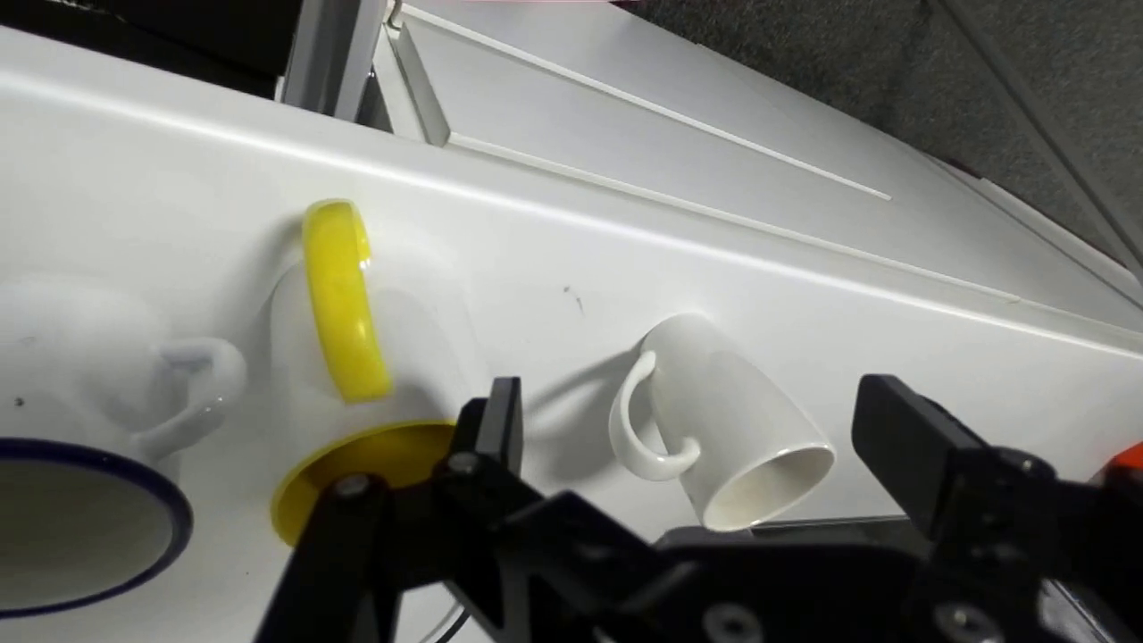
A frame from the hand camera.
### If the picture were mirrored top-to-bottom, would the white mug at (747, 461) then sit nearer the top edge than the yellow handle at (335, 242)?
Yes

### A rope from the camera is just long enough to reach the yellow handle at (335, 242). Would it reach the white mug at (747, 461) too?
No

### If the white mug at (747, 461) and the yellow handle at (335, 242) were accidentally swapped, on which side of the white mug at (747, 461) would the yellow handle at (335, 242) then be, left or right?
Right

### If the robot pushed the white mug at (747, 461) sideways toward the yellow handle at (335, 242), would it push to the right or left, as seen by the camera?
Left

